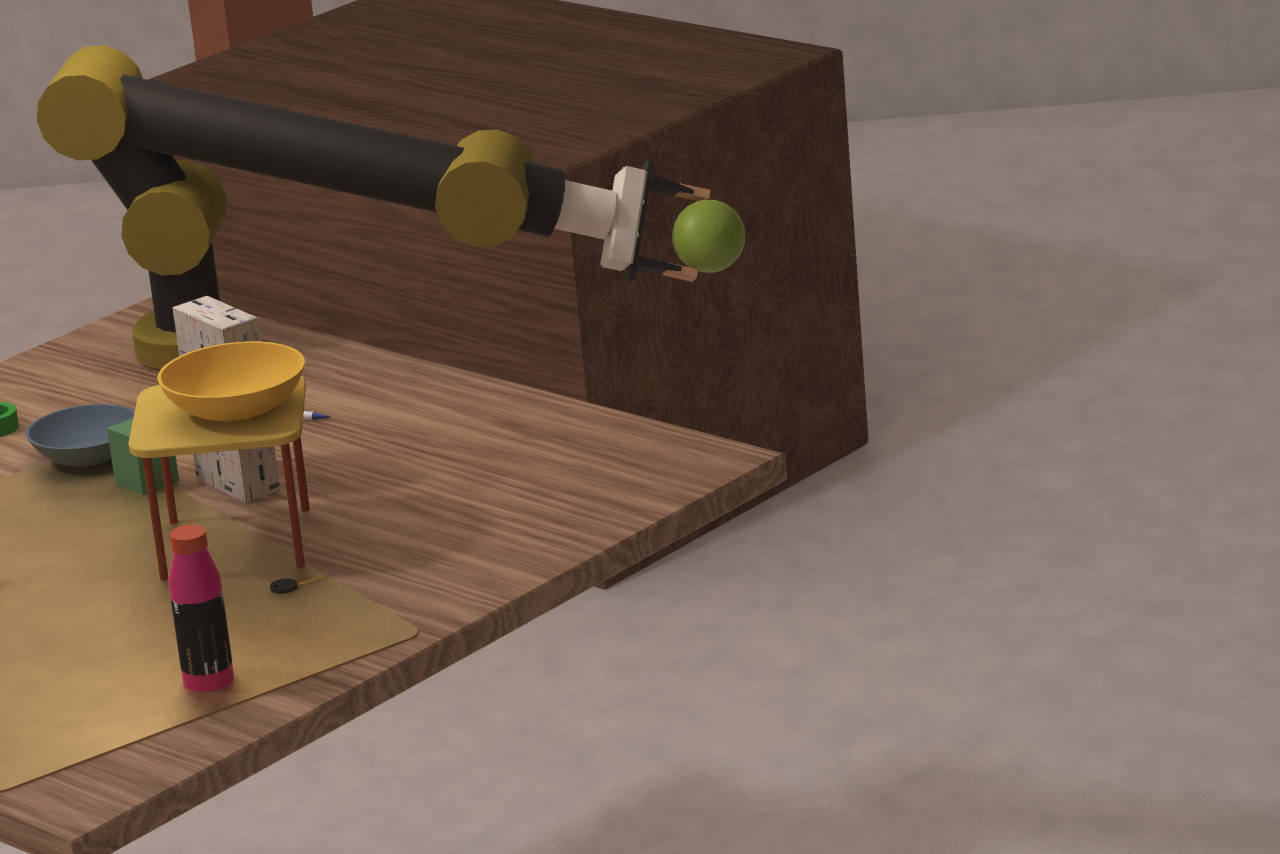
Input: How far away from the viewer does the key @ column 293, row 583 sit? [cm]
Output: 340 cm.
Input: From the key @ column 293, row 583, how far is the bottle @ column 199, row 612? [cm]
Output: 21 cm.
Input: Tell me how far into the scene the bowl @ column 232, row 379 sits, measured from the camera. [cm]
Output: 349 cm.
